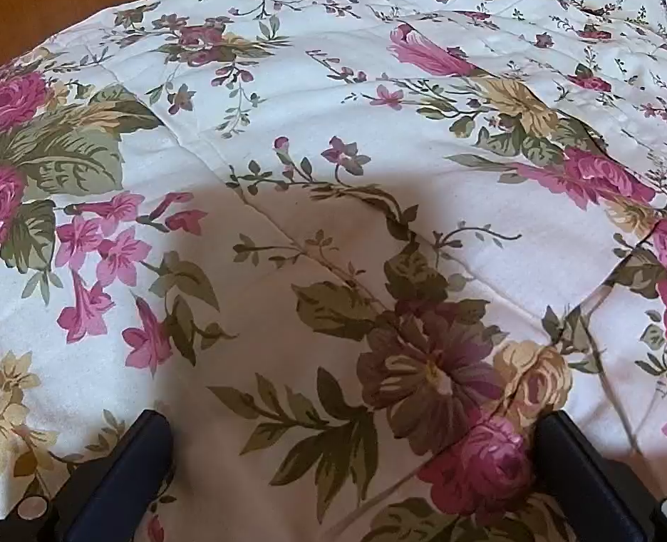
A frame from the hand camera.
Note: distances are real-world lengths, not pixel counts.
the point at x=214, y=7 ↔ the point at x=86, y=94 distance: 10.7 cm
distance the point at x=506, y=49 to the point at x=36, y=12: 34.2 cm
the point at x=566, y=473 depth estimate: 7.7 cm
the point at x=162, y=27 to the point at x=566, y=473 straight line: 28.7 cm
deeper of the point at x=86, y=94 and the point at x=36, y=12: the point at x=36, y=12
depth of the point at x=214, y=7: 23.7 cm
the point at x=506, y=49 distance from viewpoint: 22.9 cm
